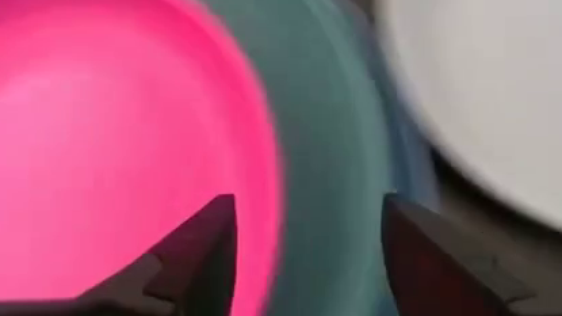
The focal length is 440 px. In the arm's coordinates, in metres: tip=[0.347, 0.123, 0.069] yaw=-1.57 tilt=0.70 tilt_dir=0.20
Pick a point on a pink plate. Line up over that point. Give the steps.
Pink plate: at (52, 115)
Where the gripper would land: (323, 252)
Gap right in the picture ≈ -0.108 m
Gap up in the picture ≈ 0.054 m
Picture right, in the arm's axes = (cos(yaw), sin(yaw)) = (cos(-1.57), sin(-1.57)) = (0.001, -1.000)
Picture up, in the arm's axes = (-sin(yaw), cos(yaw)) = (1.000, 0.001)
Move = gap right · picture right + gap up · picture up = -0.108 · (0.001, -1.000) + 0.054 · (1.000, 0.001) = (0.054, 0.108) m
Goal = tip + move = (0.347, 0.123) + (0.054, 0.108) = (0.401, 0.231) m
Distance to move = √(0.054² + 0.108²) = 0.121 m
Already lined up (within 0.02 m)? 0.121 ≥ 0.02, so no
